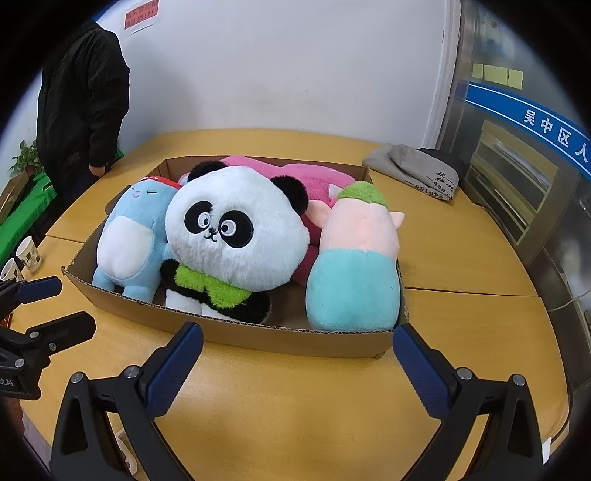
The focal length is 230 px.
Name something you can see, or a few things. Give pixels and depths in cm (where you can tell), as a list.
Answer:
- shallow brown cardboard box [236,335]: 20.1 cm
- red notice [143,16]
- white wall [296,63]: 64.6 cm
- wooden table [461,266]: 36.1 cm
- dark jacket [84,95]

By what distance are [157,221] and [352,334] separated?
25.8 cm

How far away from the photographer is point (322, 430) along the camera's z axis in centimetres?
18.1

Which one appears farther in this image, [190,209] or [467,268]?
[467,268]

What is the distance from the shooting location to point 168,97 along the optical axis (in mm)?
724

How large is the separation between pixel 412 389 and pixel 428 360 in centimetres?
20.2

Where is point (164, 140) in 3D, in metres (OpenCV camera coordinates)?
(-0.569, -0.486, 0.774)

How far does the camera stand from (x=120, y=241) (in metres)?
0.221

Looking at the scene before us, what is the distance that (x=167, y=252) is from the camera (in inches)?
9.80

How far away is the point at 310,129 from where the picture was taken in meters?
0.844

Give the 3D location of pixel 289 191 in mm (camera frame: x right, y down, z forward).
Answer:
(-8, -66, 238)

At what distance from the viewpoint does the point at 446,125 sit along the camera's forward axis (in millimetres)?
713

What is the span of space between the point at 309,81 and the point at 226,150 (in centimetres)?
43.7

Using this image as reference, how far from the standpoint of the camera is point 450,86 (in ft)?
1.955

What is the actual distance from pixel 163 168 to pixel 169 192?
0.209 m

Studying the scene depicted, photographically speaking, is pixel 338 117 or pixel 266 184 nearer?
pixel 266 184

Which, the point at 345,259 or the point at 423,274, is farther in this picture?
the point at 423,274

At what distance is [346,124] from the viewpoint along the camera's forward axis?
81.5cm
